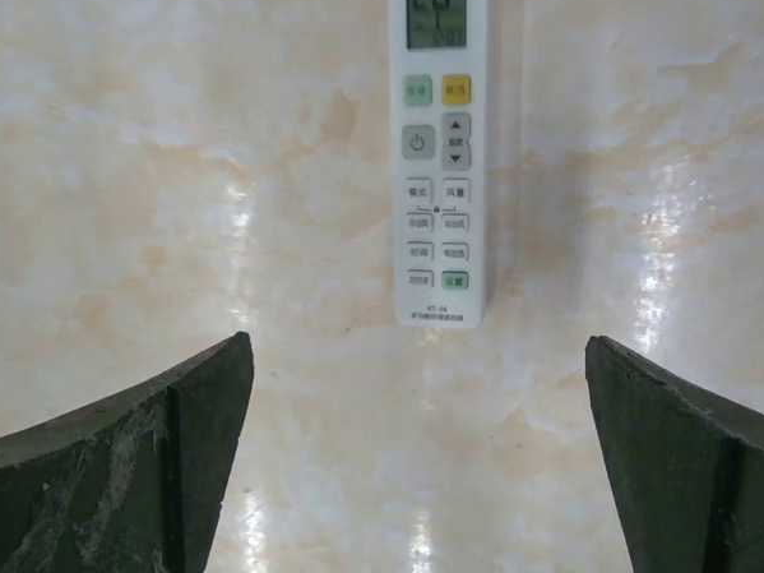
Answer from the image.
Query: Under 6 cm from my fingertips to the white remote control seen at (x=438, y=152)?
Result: No.
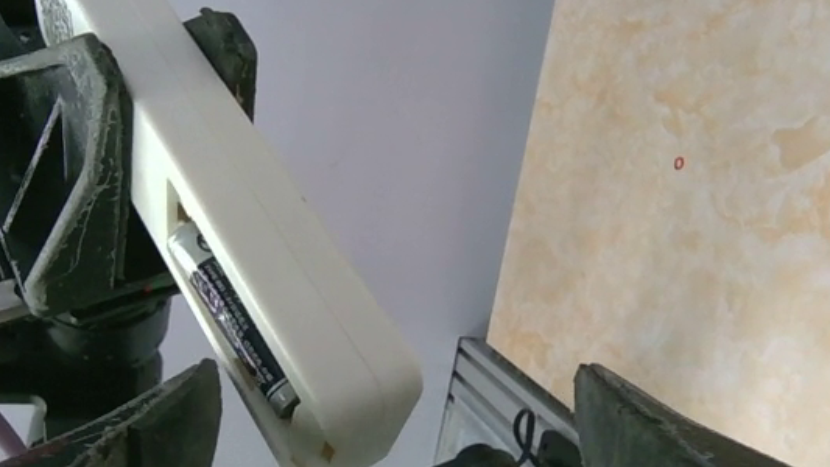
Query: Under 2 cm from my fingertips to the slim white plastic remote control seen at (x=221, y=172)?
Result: No.
